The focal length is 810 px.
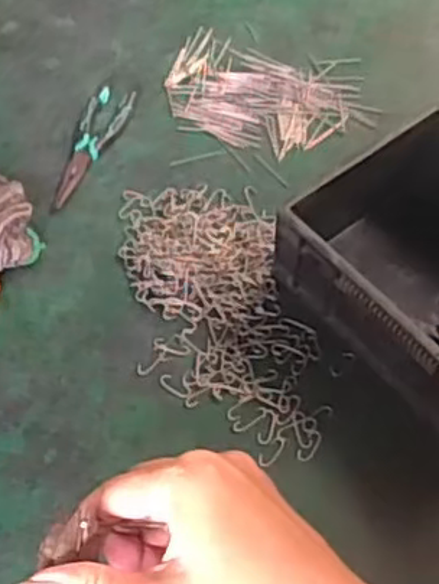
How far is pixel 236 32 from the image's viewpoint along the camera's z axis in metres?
1.21

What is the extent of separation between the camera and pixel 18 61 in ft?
3.84

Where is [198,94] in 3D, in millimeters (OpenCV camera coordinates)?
(-29, -257, 1136)

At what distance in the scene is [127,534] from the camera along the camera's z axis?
1.075 feet

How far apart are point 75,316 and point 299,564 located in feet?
2.31

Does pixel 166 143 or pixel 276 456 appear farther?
pixel 166 143

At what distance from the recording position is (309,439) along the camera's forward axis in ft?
2.81

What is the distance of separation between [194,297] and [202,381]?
10.7cm

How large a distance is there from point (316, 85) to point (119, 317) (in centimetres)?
44.2

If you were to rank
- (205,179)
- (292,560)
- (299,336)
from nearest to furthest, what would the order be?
(292,560)
(299,336)
(205,179)

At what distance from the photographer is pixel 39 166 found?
3.482 feet

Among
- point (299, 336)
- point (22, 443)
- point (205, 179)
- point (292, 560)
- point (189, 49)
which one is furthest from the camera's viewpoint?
point (189, 49)

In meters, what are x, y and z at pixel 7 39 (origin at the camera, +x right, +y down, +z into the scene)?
(-0.298, -0.348, 1.197)

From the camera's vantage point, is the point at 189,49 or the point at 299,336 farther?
the point at 189,49

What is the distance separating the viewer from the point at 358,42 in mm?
1199

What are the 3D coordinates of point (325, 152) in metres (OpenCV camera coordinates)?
(0.134, -0.173, 1.079)

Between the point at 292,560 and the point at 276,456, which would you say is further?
the point at 276,456

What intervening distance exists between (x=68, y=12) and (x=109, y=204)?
0.36 meters

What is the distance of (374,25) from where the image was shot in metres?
1.22

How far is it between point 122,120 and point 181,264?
0.25 meters

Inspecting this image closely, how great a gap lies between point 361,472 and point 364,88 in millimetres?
558

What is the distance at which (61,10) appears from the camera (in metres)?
1.23

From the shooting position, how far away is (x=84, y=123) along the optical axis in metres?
1.09
